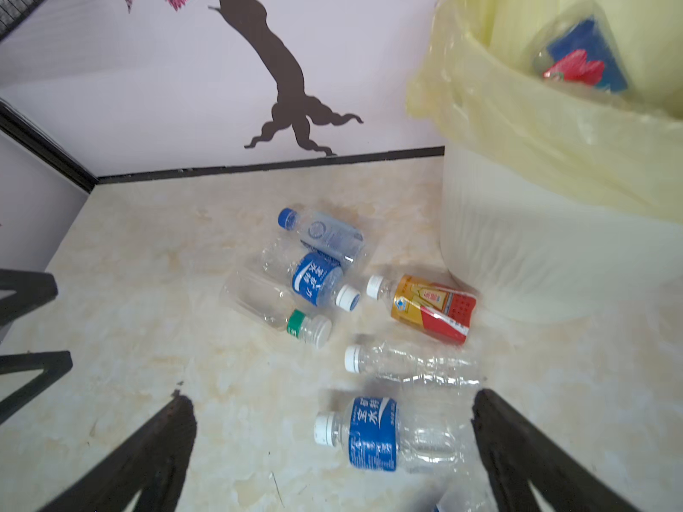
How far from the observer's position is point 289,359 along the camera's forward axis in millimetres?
410

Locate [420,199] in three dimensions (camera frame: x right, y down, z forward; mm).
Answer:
(131, -90, 483)

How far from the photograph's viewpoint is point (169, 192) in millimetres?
616

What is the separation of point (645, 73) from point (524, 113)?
275mm

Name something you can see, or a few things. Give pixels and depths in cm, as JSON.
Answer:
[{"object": "red-gold bottle", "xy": [427, 308], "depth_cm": 34.7}, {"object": "bin", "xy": [533, 248], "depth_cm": 23.3}, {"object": "plastic bottles", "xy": [371, 434], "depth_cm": 29.9}]

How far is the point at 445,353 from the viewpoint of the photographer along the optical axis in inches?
14.27

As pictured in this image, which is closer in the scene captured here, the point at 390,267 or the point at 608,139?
the point at 608,139

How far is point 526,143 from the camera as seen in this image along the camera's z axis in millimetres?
162

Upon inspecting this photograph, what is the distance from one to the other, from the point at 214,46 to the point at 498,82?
1.517 feet

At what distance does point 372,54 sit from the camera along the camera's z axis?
43.6 cm

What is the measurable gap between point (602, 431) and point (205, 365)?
0.49m

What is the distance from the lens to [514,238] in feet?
0.78

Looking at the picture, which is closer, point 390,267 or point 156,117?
point 390,267

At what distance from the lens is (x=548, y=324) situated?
1.205 feet

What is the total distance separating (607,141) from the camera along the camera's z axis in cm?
13.2

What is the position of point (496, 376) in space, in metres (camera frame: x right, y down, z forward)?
(0.184, 0.133, 0.355)

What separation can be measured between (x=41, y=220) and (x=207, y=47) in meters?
0.56

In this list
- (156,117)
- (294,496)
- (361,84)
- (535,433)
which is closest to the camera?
(535,433)
